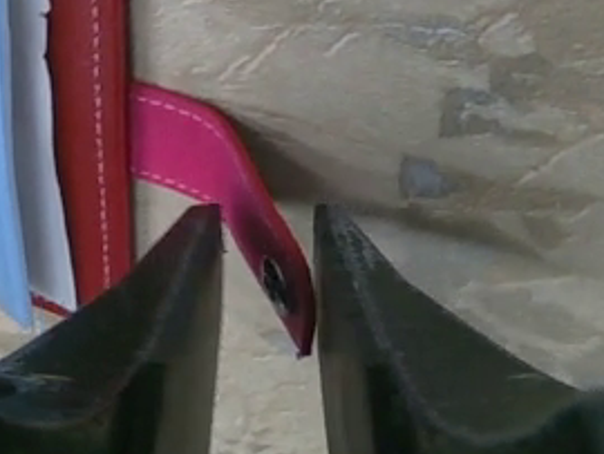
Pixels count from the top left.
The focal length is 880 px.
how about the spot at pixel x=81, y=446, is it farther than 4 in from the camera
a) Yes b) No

b

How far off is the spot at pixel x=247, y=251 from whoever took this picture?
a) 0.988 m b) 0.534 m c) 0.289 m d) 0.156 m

d

